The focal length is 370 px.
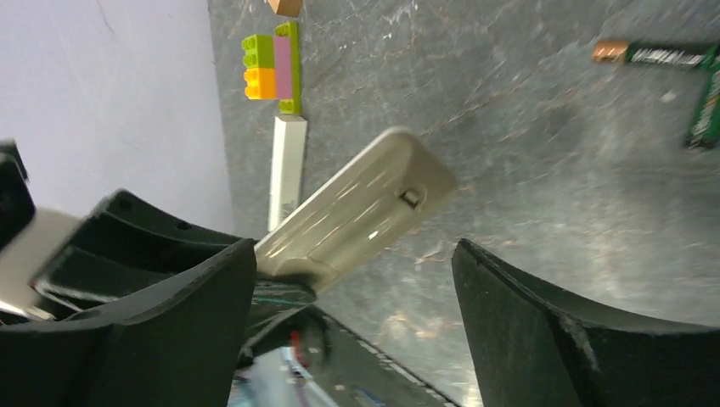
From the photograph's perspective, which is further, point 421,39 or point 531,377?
point 421,39

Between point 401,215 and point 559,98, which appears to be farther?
point 559,98

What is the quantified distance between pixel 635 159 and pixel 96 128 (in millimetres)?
730

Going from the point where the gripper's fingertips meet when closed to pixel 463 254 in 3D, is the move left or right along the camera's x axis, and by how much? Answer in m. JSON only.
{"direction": "right", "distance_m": 0.041}

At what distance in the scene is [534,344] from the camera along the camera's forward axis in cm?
8.2

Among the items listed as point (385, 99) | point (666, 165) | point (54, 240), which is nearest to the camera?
point (666, 165)

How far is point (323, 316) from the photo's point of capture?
0.450 metres

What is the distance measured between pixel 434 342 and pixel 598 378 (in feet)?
0.834

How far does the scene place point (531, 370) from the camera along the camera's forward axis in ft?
0.273

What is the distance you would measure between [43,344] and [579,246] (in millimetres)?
218

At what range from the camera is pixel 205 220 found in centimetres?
73.9

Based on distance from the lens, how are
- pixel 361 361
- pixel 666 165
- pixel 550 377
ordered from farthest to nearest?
pixel 361 361 → pixel 666 165 → pixel 550 377

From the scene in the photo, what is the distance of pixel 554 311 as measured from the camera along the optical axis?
7.7cm

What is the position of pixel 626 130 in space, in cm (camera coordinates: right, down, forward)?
(12.5, -3.5, 17.0)

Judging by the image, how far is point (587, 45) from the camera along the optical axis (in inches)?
6.99

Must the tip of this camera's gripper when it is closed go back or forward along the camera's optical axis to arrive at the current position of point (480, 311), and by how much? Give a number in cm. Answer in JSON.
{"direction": "back", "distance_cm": 3.3}

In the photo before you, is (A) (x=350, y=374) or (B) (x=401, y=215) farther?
(A) (x=350, y=374)

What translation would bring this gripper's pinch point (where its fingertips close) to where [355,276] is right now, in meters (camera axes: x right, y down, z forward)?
(-0.001, 0.058, 0.231)

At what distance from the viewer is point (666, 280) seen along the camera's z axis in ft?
0.548

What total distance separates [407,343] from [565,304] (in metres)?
0.266

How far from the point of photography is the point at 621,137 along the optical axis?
6.77 inches

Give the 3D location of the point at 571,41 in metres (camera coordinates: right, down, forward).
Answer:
(0.107, -0.082, 0.183)

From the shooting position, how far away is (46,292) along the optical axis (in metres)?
0.162

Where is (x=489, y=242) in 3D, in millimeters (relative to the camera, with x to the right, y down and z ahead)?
(86, 25, 241)

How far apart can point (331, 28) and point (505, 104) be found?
7.87 inches

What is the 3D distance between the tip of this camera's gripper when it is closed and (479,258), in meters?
0.051

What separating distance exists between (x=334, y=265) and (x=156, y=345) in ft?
0.381
